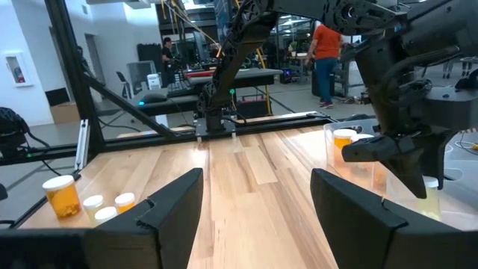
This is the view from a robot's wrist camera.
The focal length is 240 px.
From the tips of the fingers, how far forward along the approach axis is the white round cap located at column 58, row 182, in inches?

10.3 in

How far does the white round cap located at column 58, row 182 sit to either side of the jaws, in inches?

Left 12.7 in

